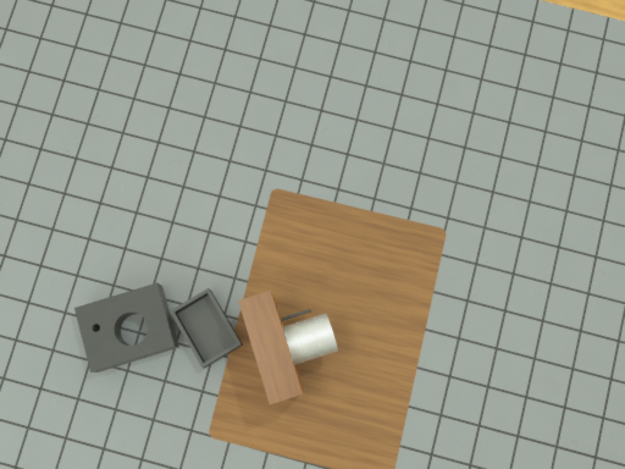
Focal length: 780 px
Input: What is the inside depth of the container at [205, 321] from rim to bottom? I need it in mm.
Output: 27
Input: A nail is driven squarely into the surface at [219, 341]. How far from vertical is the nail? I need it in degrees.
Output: 0
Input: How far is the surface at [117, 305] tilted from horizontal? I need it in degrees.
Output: 0
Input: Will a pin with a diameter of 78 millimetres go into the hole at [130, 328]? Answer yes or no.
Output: No.
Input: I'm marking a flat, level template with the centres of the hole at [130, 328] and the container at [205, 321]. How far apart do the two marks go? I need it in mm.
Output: 101
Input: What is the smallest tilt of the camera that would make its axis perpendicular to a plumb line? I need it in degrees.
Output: 80
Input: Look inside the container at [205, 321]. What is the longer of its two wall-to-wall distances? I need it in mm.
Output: 81
